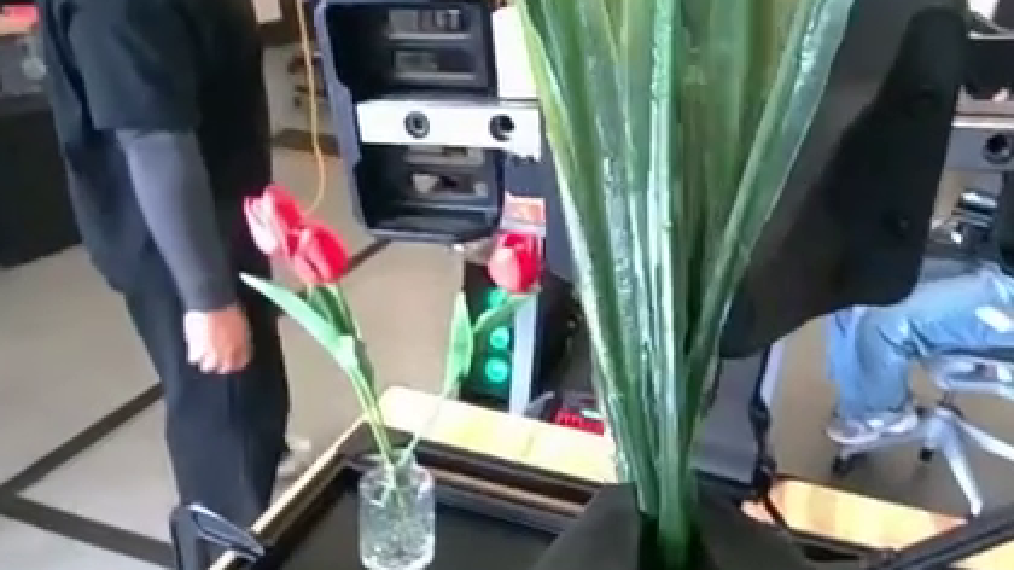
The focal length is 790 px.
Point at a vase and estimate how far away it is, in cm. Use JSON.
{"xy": [394, 484], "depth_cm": 66.1}
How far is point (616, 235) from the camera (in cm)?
9.1
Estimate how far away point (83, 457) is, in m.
2.177
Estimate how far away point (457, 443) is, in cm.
86.2
